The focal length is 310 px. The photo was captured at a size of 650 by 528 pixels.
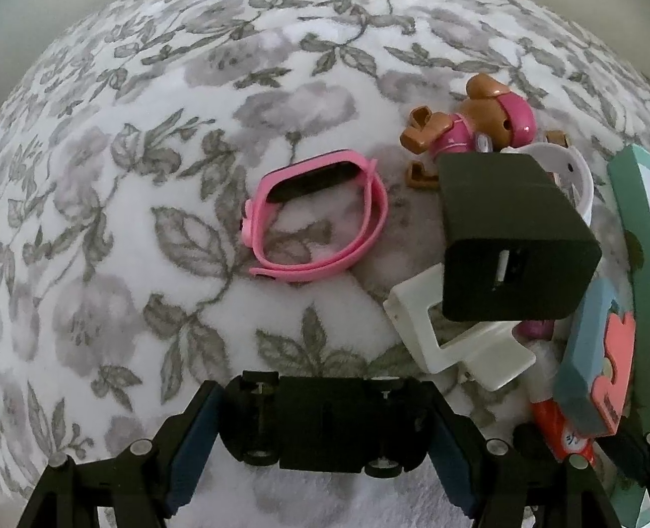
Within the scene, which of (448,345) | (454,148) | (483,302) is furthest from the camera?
(454,148)

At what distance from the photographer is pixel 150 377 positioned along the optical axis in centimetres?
12.3

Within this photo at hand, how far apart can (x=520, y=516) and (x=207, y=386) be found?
10.6 cm

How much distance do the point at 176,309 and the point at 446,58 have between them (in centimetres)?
22.8

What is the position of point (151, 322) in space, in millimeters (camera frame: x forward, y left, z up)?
(130, 84, -26)

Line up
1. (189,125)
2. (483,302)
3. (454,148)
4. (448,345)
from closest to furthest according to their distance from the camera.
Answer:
(483,302) < (448,345) < (454,148) < (189,125)

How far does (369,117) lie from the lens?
15.4cm

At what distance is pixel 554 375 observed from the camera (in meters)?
0.10

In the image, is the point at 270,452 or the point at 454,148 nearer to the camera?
the point at 270,452

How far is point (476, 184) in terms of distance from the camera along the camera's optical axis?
0.08m

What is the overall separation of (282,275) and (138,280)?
80 mm

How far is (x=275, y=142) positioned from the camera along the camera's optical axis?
6.02 inches

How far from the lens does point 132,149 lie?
0.533 feet

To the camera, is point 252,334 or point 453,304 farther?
point 252,334

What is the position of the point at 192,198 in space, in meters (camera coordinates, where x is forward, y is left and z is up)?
(0.147, 0.068, 0.036)

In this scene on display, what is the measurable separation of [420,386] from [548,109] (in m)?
0.20

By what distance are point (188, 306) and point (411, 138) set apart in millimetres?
123

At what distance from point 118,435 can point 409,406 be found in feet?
0.47

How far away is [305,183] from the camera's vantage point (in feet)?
0.44

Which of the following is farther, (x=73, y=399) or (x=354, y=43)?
(x=354, y=43)

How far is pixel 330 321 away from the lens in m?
0.13

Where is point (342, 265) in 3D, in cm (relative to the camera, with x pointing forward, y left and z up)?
(12.3, -0.7, -0.1)

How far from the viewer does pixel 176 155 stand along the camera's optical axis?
6.16 inches
